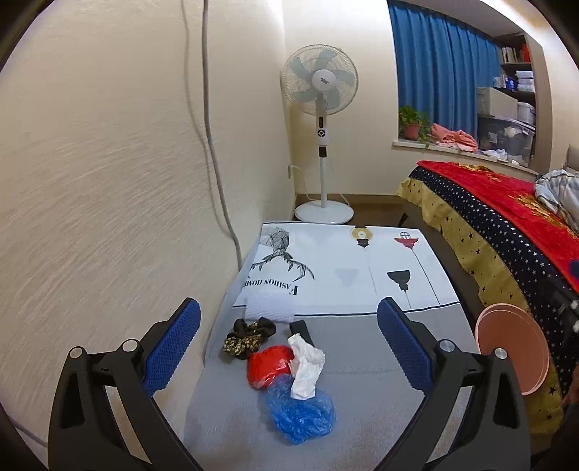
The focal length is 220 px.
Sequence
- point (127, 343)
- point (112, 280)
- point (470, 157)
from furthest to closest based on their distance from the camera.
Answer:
point (470, 157) → point (112, 280) → point (127, 343)

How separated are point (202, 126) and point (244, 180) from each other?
0.220 m

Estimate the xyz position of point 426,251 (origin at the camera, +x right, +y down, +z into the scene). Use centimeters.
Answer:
(36.7, 4.0, 51.9)

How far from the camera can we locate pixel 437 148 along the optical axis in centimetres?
136.9

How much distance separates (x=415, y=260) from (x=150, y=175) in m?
0.562

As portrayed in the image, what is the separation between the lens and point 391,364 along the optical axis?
282mm

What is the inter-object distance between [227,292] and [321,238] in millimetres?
312

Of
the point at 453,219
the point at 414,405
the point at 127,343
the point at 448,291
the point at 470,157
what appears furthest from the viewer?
the point at 470,157

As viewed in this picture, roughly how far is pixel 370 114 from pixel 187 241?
1522 mm

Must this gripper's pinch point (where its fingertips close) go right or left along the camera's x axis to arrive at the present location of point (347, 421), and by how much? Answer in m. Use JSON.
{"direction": "right", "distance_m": 0.077}

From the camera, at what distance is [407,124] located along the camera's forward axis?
4.931ft

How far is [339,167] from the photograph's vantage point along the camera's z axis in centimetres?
154.1

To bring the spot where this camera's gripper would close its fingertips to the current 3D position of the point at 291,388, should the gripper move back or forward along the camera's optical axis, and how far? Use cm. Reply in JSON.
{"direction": "forward", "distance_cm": 11.0}

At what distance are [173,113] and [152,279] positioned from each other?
0.638 ft

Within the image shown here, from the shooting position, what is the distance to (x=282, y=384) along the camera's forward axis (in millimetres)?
253

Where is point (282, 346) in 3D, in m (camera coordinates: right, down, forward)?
(-0.011, 0.171, 0.316)

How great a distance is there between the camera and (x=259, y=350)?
12.92 inches

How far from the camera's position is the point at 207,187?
0.326 meters

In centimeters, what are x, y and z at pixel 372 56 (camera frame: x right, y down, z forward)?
(57.3, -125.6, 109.6)

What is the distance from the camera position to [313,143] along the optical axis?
147.8 cm

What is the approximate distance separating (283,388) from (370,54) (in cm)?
178.9

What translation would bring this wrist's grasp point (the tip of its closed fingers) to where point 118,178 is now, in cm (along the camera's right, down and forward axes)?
(-15.0, -8.5, 1.7)

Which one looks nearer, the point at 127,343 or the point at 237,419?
the point at 127,343

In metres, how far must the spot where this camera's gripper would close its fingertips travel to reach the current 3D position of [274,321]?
0.282

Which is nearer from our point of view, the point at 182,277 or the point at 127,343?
the point at 127,343

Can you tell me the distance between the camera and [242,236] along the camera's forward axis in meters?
0.497

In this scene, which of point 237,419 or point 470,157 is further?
point 470,157
